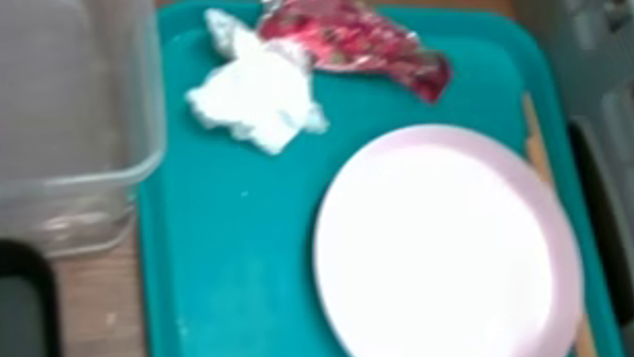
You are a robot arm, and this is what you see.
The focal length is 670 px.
**please estimate depth for point (445,339)
(Unit: centimeters) No need to be exact.**
42

**I'm trying to tell which is farther from the camera, point (612,174) or point (89,203).**
point (612,174)

**For this image, determine the depth of point (60,126). (Unit: centimeters) No need to be exact.**
40

**How far into the scene is point (352,174), counting from the camera? (Unit: centimeters) No need to be exact.**
43

**Tell me the distance from the viewpoint to point (591,294). (Unit: centimeters) No need to be exact.**
46

